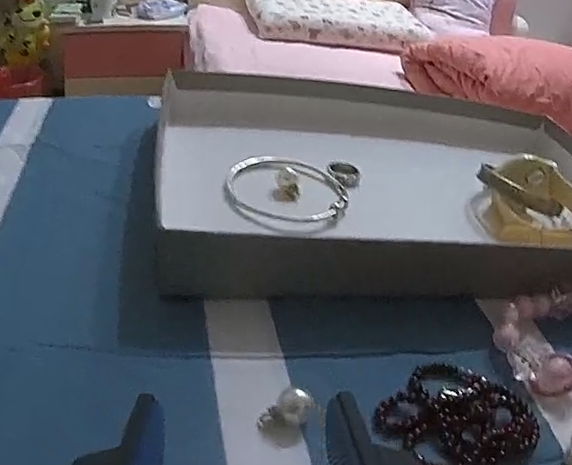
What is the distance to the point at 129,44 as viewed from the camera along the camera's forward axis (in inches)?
71.28

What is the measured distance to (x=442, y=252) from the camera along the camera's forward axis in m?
0.233

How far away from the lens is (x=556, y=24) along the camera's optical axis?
246.5 centimetres

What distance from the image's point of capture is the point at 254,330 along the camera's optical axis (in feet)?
0.715

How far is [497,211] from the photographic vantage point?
0.316 metres

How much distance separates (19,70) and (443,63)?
4.898 ft

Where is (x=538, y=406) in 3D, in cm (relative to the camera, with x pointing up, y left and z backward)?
(-7.1, -10.8, -20.3)

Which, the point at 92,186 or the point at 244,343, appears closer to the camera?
the point at 244,343

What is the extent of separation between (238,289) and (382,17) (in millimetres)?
1935

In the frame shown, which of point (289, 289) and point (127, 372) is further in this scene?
point (289, 289)

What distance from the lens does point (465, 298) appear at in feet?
0.843

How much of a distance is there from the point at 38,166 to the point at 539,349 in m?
0.295

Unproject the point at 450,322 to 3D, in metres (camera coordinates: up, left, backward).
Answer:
(-0.041, -0.076, -0.240)

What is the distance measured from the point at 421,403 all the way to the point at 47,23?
2.056 m

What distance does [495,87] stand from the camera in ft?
3.881

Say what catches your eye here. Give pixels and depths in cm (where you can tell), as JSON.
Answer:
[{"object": "dark red bead bracelet", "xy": [460, 417]}, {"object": "grey tray", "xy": [390, 268], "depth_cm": 23.4}, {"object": "pearl earring", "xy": [289, 409], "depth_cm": 17.9}, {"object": "pink bed", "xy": [337, 52], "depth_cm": 176.5}]

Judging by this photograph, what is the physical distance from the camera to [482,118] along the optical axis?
0.433 metres

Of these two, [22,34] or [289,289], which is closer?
[289,289]
